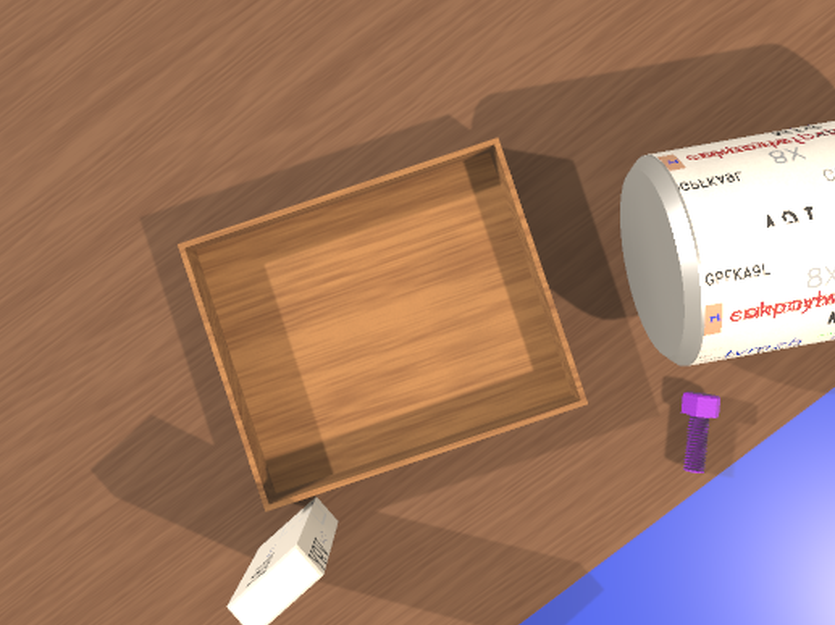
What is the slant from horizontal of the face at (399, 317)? 0 degrees
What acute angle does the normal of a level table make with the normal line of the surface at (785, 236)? 2 degrees
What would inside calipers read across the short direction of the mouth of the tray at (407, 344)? 9.9 cm
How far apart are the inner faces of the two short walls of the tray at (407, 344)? 12.0 cm
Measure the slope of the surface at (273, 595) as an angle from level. 0 degrees
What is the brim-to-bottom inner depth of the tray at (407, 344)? 1.8 cm
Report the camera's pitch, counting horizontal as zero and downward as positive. 88 degrees
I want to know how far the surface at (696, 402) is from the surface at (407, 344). 11.1 cm
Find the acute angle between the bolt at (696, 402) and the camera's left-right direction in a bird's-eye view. 84 degrees
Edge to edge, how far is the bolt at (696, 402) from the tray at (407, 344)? 3.9 cm
